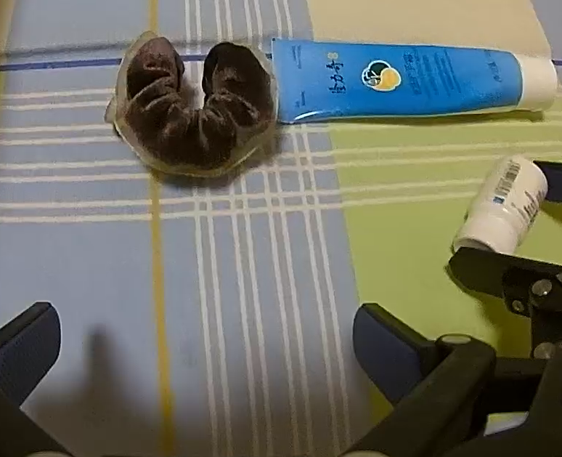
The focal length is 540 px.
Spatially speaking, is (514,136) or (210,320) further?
(514,136)

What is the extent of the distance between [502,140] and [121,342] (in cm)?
19.5

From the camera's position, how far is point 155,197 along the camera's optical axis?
0.21 meters

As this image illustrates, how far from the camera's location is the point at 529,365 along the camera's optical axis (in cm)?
9.4

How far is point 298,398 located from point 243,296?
0.144ft

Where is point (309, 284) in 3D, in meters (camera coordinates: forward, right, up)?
(0.207, 0.011, -0.021)

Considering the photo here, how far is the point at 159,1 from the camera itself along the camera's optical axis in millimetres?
238

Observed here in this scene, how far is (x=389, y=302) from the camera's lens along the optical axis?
210 millimetres

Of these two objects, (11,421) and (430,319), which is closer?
(11,421)

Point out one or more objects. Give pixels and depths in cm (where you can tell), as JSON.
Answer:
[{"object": "blue tube", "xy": [412, 81], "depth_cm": 23.9}, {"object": "dark brown scrunchie", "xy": [197, 108]}]

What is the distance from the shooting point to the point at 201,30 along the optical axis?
236mm

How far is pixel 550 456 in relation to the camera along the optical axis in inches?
2.42

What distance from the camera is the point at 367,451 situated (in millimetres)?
68

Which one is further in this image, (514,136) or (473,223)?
(514,136)

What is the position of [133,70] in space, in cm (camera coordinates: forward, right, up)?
(18.6, -5.3, 5.7)

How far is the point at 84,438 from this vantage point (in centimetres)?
17.4

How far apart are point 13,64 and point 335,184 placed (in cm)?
15.4

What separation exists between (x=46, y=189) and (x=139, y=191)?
3.8 cm
